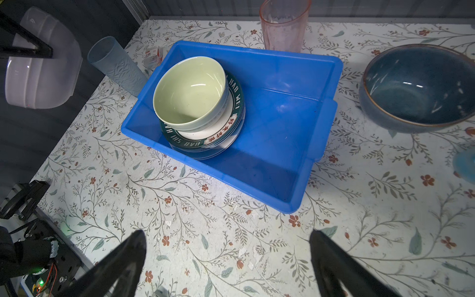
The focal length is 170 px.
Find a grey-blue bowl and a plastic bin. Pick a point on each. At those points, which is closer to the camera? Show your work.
Grey-blue bowl: pixel (418, 87), depth ≈ 29.3 cm
Plastic bin: pixel (289, 83), depth ≈ 34.3 cm
Compare the depths: 29.3 < 34.3
Answer: grey-blue bowl
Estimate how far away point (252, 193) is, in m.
0.226
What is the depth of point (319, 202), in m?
0.284
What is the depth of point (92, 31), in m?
0.599
